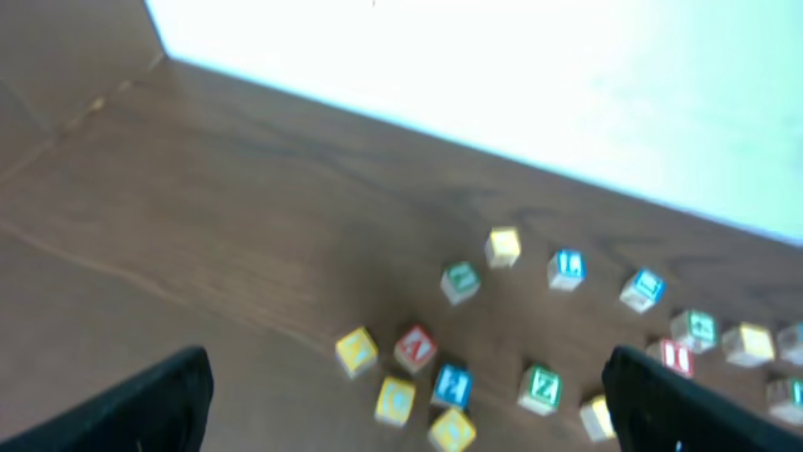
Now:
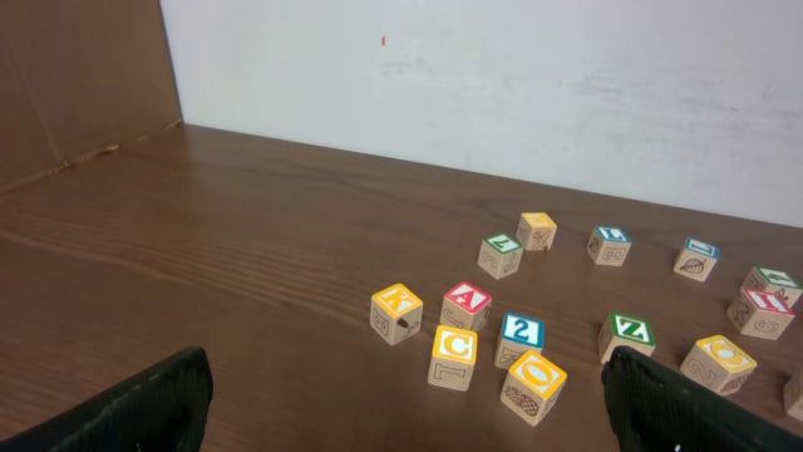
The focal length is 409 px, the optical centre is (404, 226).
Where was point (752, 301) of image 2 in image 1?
[663, 356]
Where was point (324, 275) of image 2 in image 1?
[302, 296]
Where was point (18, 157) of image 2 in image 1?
[10, 141]
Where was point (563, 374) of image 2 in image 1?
[473, 432]
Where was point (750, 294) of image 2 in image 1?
[666, 347]
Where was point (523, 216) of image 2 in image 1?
[492, 237]
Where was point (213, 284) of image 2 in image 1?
[208, 304]
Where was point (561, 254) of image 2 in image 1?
[521, 272]
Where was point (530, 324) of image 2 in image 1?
[460, 380]
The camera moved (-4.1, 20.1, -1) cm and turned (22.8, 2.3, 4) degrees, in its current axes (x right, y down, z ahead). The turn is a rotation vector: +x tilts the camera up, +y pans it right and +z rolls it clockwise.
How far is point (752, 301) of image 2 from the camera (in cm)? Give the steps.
Match in image 1: (663, 356)
Lens distortion: small
With the camera's turn undone = (663, 356) rotated by (-22.8, -2.3, -4) degrees = (714, 542)
Shift in y = 542 − 301 = 241 px
Pixels from centre = 542 − 226 = 316 px
Depth = (focal length × move down − pixels from centre × move ahead) ÷ shift = (409 × 20.1 − 316 × (-1)) ÷ 241 = (8220.9 − (-316)) ÷ 241 = 8536.9 ÷ 241 = 35.4 cm
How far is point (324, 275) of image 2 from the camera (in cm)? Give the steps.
Match in image 1: (302, 296)
Lens distortion: small
With the camera's turn undone = (302, 296) rotated by (-22.8, -2.3, -4) degrees = (277, 498)
Shift in y = 498 − 275 = 223 px
Pixels from centre = 498 − 226 = 272 px
Depth = (focal length × move down − pixels from centre × move ahead) ÷ shift = (409 × 20.1 − 272 × (-1)) ÷ 223 = (8220.9 − (-272)) ÷ 223 = 8492.9 ÷ 223 = 38.1 cm
